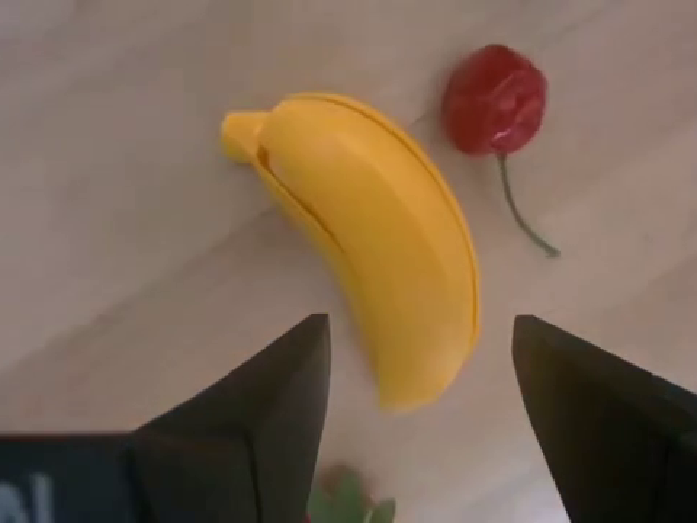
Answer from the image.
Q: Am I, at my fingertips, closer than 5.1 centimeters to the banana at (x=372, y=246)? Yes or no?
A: Yes.
